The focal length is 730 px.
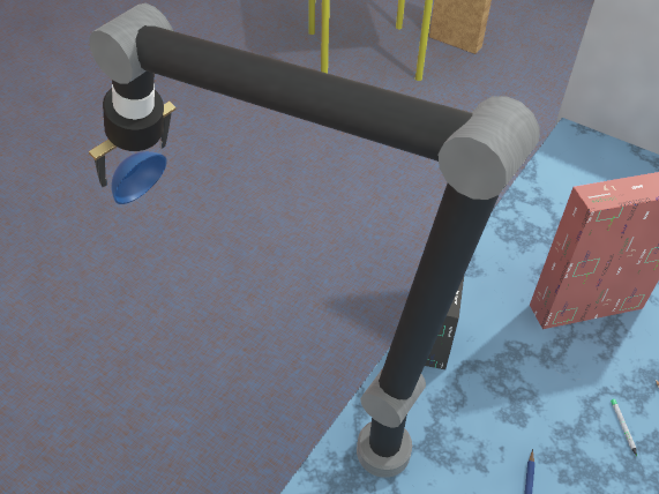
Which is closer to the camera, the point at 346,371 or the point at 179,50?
the point at 179,50

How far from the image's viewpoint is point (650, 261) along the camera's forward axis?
48.19 inches

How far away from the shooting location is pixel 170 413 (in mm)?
1892

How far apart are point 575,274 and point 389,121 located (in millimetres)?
663

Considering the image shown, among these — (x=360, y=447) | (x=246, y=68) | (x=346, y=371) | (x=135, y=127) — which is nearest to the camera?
(x=246, y=68)

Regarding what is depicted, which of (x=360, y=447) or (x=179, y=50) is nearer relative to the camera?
(x=179, y=50)

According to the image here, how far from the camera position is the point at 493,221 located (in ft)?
4.859

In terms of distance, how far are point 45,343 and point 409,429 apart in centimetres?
126.1

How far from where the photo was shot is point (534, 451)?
1147mm

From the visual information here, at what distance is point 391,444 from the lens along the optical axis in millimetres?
1069

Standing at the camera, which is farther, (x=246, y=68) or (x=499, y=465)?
(x=499, y=465)

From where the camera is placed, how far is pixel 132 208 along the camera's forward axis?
7.828 feet

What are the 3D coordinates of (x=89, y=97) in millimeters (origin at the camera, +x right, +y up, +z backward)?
(-920, 573, -2776)

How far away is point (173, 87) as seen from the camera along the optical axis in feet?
9.287

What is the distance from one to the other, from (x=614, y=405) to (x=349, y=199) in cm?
136.8

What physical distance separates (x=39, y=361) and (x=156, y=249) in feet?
1.591

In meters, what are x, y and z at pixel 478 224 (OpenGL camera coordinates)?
(0.140, 0.021, -0.686)

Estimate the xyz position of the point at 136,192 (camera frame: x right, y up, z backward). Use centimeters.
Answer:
(-28.7, 8.2, -107.9)

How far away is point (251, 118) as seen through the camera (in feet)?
8.896

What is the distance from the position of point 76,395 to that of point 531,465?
1266 millimetres

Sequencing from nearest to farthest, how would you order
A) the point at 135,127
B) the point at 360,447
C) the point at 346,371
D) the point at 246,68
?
the point at 246,68, the point at 135,127, the point at 360,447, the point at 346,371

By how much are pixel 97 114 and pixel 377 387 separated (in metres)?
2.079

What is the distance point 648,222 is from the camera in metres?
1.137
